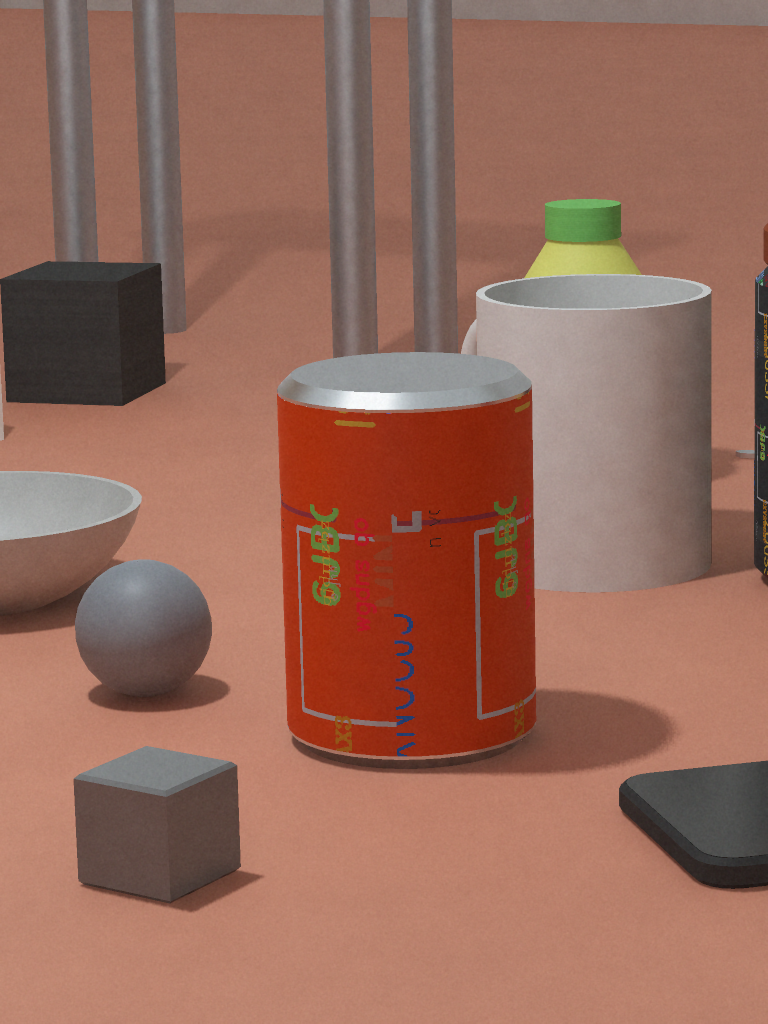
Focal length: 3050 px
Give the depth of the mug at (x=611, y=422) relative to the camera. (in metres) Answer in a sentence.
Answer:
Along the camera's viewing axis, the mug at (x=611, y=422) is 1.06 metres out.
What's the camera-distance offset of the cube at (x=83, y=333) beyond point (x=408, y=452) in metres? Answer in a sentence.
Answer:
Along the optical axis, the cube at (x=83, y=333) is offset behind point (x=408, y=452) by 0.58 metres.
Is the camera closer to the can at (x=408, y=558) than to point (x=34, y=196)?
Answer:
yes
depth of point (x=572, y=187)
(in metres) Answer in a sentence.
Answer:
The range from the camera to point (x=572, y=187) is 2.22 metres.
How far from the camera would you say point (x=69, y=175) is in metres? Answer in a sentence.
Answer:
In this image, the depth of point (x=69, y=175) is roughly 1.55 metres.
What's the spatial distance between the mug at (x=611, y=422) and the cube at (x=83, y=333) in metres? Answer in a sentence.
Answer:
In the real scene, the mug at (x=611, y=422) and the cube at (x=83, y=333) are separated by 0.44 metres, point to point.
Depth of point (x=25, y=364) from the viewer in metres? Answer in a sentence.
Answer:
Point (x=25, y=364) sits 1.44 metres from the camera.
